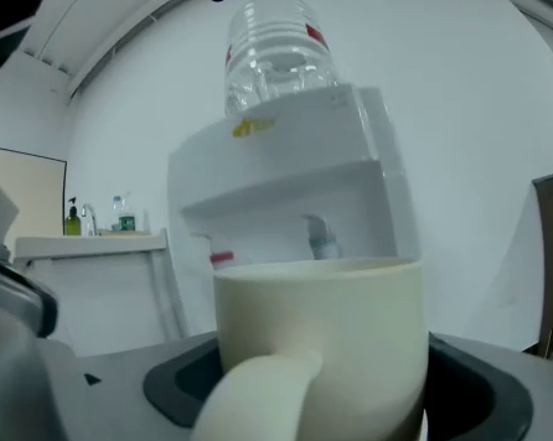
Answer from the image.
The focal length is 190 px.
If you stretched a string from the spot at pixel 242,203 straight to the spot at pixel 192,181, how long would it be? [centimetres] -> 7.1 cm
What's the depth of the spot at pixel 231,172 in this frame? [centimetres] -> 21.7 cm
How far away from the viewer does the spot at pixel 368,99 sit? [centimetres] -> 16.7 cm
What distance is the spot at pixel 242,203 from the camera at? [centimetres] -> 24.2 cm
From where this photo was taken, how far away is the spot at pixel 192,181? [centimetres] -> 24.1 cm
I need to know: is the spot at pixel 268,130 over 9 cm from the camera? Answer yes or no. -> yes
